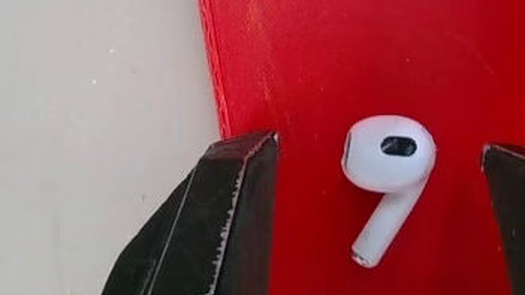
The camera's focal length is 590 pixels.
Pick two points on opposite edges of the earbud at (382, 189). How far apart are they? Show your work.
True span ~ 1.6 cm
Endpoints: (344, 171), (413, 205)
Span in the image = sqrt((413 - 344)**2 + (205 - 171)**2) = 77 px
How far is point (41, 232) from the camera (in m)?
0.12
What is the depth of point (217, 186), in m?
0.08
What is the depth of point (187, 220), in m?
0.07
